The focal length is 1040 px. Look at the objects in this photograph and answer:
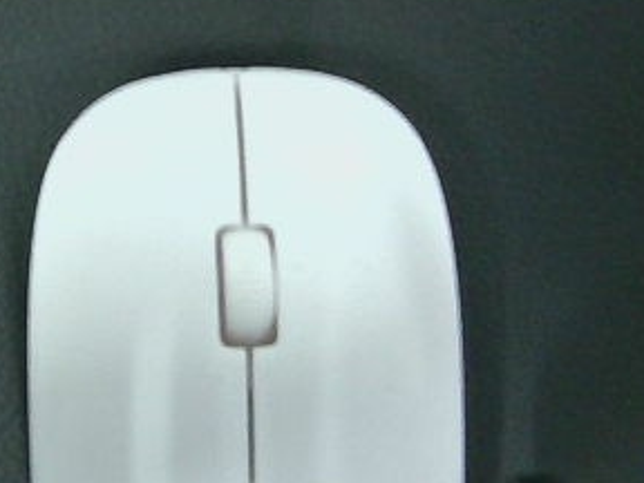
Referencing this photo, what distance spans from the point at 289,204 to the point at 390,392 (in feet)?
0.092

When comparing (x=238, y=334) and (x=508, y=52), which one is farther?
(x=508, y=52)

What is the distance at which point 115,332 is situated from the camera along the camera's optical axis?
0.436 ft

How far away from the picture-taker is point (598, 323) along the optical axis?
170 mm

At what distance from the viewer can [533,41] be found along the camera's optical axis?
15.7cm

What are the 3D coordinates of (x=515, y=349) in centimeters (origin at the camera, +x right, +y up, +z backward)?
(2.9, -1.6, -16.9)

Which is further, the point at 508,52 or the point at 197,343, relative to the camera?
the point at 508,52

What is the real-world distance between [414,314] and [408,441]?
0.055 feet

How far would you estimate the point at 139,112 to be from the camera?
13.4 cm

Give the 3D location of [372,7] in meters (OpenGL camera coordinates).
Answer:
(0.007, 0.034, -0.151)

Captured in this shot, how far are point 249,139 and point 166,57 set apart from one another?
0.073 ft

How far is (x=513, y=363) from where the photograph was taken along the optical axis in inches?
6.65

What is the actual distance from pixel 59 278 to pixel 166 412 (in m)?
0.022

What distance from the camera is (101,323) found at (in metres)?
0.132

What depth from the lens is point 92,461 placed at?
0.444 ft

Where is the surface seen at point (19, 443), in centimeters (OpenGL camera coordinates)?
(-4.6, -3.1, -15.9)

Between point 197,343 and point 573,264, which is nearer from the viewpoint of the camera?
point 197,343

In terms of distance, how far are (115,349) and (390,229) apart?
0.129 ft

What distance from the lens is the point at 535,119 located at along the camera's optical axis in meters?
0.160

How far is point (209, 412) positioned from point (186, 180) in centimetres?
3.0

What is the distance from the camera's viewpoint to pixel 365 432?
0.141 meters
